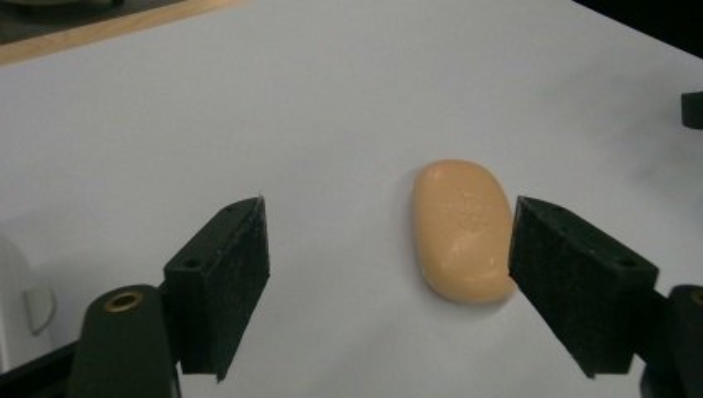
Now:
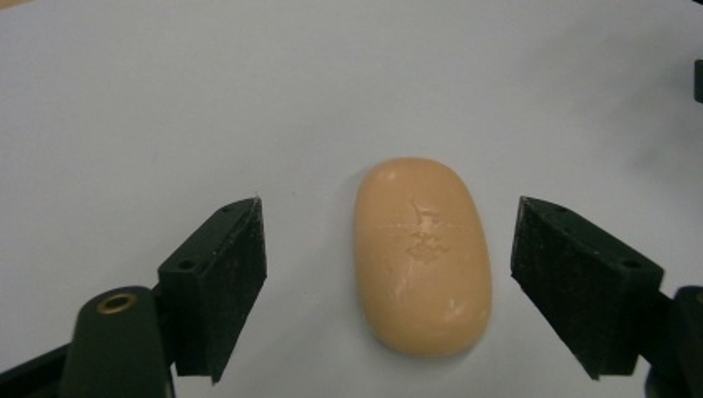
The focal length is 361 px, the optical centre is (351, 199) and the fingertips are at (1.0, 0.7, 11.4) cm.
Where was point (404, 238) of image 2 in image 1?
[455, 215]
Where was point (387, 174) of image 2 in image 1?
[435, 172]
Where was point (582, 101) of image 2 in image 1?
[592, 126]
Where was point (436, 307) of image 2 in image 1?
[480, 264]
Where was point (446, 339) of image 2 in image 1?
[485, 290]
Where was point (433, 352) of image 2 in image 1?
[475, 298]
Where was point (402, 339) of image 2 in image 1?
[449, 288]
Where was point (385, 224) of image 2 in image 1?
[439, 204]
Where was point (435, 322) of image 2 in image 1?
[477, 277]
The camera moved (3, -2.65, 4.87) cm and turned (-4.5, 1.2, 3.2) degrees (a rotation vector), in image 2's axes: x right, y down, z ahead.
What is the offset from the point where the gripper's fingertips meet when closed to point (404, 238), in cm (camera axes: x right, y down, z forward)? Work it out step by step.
In image 1: (455, 215)
Lens distortion: small
Without the rotation = (455, 215) rotated by (4.5, -1.2, -3.2) degrees = (447, 181)
Disparity in y = 181 - 238 = -57 px
Pixels from centre = 181 - 199 = -18 px
Depth = (focal length * move down - pixels from centre * move ahead) / disparity = (361 * (-2.65) - (-18) * 4.87) / (-57) = (-956.65 - (-87.66)) / (-57) = -868.99 / (-57) = 15.2 cm
Right of the camera = (x - centre x) * depth / focal length = (404 - 351) * 15.2 / 361 = 2.2 cm
Down from the camera = (y - centre y) * depth / focal length = (238 - 199) * 15.2 / 361 = 1.6 cm
Offset = (right, down, depth) - fingertips = (2.2, 1.6, 15.2) - (1.0, 0.7, 11.4) = (1.2, 0.9, 3.8) cm
Between the fingers? no
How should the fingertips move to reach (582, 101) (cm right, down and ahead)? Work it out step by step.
In image 1: (592, 126)
Lens distortion: small
Without the rotation = (592, 126) rotated by (4.5, -1.2, -3.2) degrees = (581, 84)
Disparity in y = 84 - 101 = -17 px
Pixels from centre = 84 - 199 = -115 px
Depth = (focal length * move down - pixels from centre * move ahead) / disparity = (361 * (-2.65) - (-115) * 4.87) / (-17) = (-956.65 - (-560.05)) / (-17) = -396.6 / (-17) = 23.3 cm
Right of the camera = (x - centre x) * depth / focal length = (582 - 351) * 23.3 / 361 = 14.9 cm
Down from the camera = (y - centre y) * depth / focal length = (101 - 199) * 23.3 / 361 = -6.3 cm
Offset = (right, down, depth) - fingertips = (14.9, -6.3, 23.3) - (1.0, 0.7, 11.4) = (13.9, -7.0, 11.9) cm
Between the fingers? no
